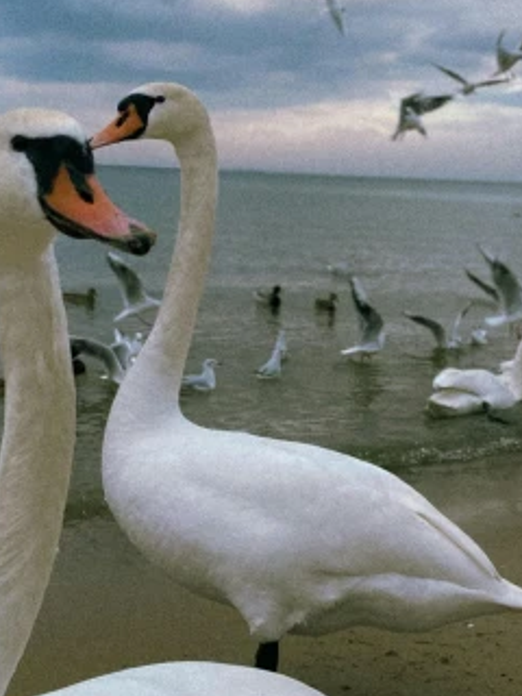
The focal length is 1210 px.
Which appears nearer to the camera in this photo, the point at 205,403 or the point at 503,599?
the point at 503,599

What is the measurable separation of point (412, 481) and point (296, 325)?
442 inches

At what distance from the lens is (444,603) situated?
4.81 meters

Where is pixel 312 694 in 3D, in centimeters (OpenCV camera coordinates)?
(13, 86, 297)

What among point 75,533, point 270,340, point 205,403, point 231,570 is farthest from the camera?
point 270,340

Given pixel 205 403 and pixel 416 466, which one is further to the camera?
pixel 205 403

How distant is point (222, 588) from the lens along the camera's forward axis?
477 cm

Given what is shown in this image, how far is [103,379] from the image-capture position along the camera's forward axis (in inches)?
601

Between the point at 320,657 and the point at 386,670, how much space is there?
357 mm

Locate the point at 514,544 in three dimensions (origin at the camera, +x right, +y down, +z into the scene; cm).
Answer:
(163, 126, 771)

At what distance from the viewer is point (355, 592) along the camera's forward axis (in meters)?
4.74

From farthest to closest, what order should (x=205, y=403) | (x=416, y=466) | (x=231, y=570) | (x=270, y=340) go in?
1. (x=270, y=340)
2. (x=205, y=403)
3. (x=416, y=466)
4. (x=231, y=570)

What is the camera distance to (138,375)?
530cm

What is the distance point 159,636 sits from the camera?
611 centimetres

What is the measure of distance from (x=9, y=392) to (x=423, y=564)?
2610 millimetres

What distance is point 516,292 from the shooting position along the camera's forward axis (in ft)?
58.7

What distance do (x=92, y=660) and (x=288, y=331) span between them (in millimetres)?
14221

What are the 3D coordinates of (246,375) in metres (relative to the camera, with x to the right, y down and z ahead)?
(-0.18, 0.35, 15.20)

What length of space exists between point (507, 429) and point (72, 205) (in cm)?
1073

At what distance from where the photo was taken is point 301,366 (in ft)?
52.9

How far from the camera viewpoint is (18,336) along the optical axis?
2.43 metres

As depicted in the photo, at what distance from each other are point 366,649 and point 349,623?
989 mm

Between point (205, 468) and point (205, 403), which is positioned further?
point (205, 403)
